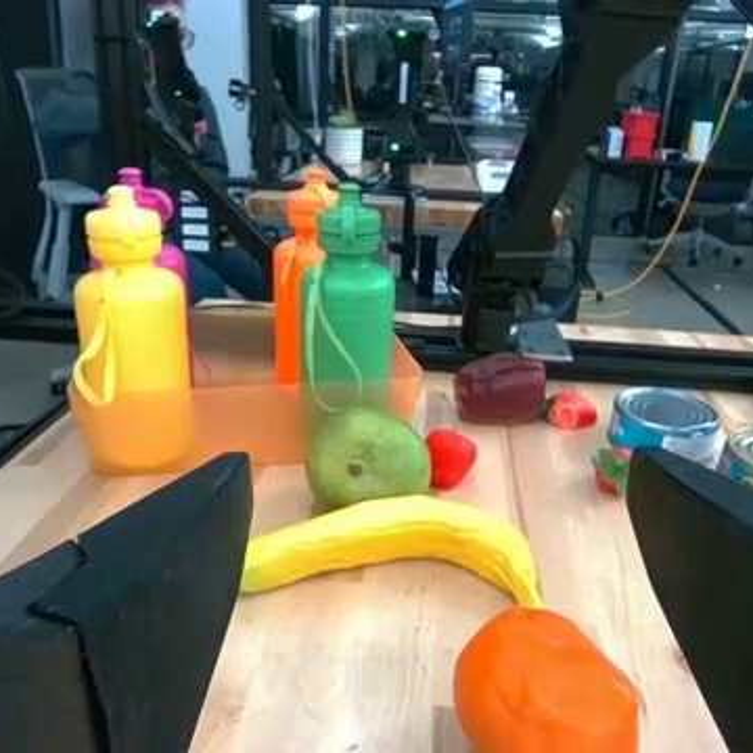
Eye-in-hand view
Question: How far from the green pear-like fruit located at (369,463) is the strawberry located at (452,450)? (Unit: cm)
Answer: 8.9 centimeters

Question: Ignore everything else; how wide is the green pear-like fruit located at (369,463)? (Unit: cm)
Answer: 7.6 centimeters

